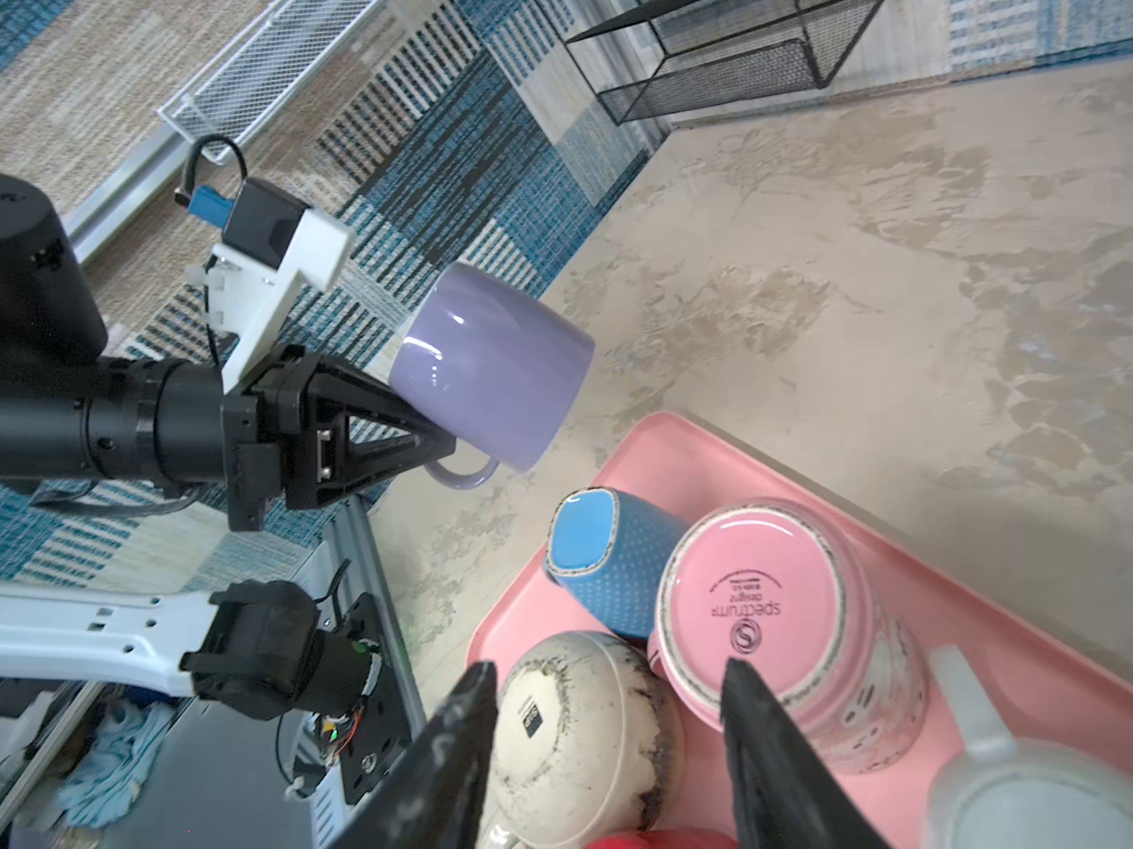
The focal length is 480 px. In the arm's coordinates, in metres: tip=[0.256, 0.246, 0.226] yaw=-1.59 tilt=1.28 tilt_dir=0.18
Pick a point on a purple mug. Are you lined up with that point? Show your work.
Purple mug: at (491, 368)
Where the gripper would land if it went straight down: (857, 803)
Gap right in the image ≈ -0.080 m
Gap up in the image ≈ 0.156 m
Image right, in the arm's axes = (cos(yaw), sin(yaw)) = (cos(-1.59), sin(-1.59)) = (-0.019, -1.000)
Image up, in the arm's axes = (-sin(yaw), cos(yaw)) = (1.000, -0.019)
Move = gap right × image right + gap up × image up = -0.080 × (-0.019, -1.000) + 0.156 × (1.000, -0.019) = (0.158, 0.077) m
Target = tip + move = (0.256, 0.246) + (0.158, 0.077) = (0.414, 0.323) m
Distance to move = √(0.158² + 0.077²) = 0.176 m
Lined up (within 0.02 m)? 0.176 ≥ 0.02, so no
